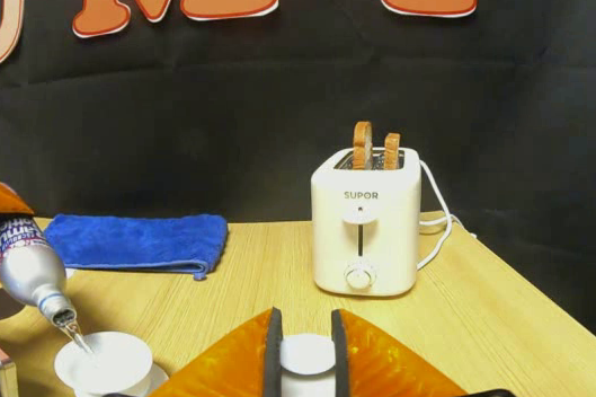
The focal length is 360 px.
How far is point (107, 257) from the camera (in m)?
0.462
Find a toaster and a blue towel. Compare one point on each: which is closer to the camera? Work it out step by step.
Toaster: pixel (366, 200), depth ≈ 35.1 cm
Blue towel: pixel (100, 243), depth ≈ 49.8 cm
Depths: 35.1 < 49.8
Closer: toaster
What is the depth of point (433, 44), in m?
0.509
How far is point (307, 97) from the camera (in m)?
0.555
